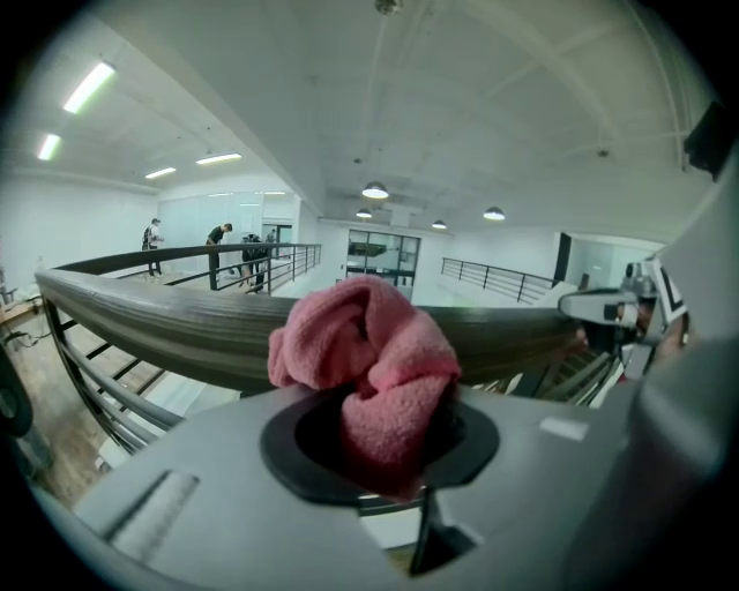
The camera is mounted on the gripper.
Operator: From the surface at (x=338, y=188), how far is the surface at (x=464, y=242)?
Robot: 549.8 cm
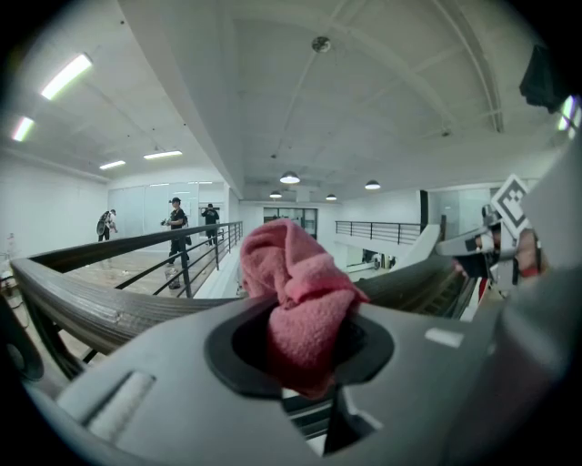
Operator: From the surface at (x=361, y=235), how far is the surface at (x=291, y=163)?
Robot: 484.3 cm
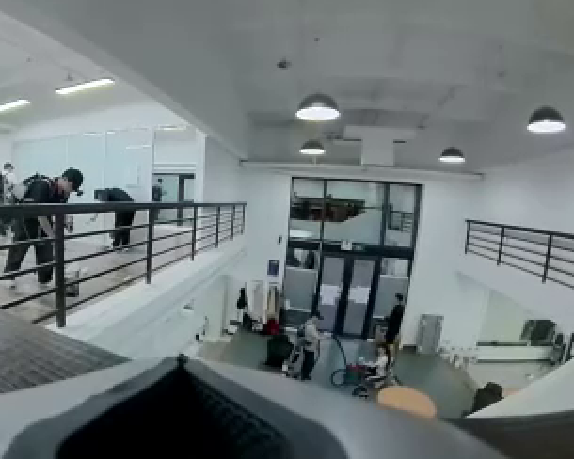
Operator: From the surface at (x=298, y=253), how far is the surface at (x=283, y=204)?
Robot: 141.5 cm
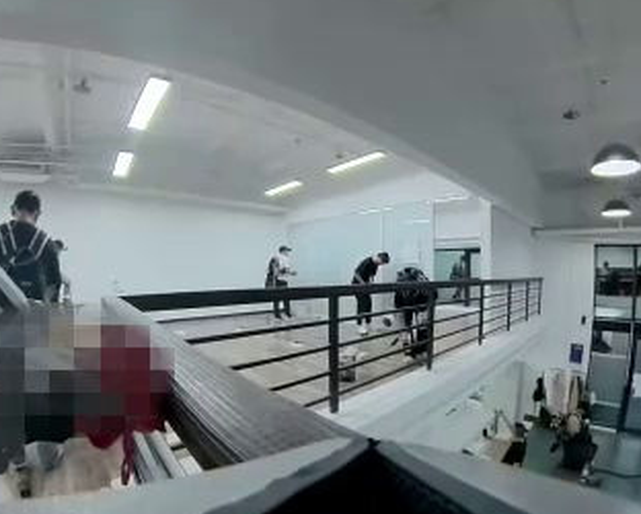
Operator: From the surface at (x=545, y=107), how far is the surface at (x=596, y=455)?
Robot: 638.3 cm
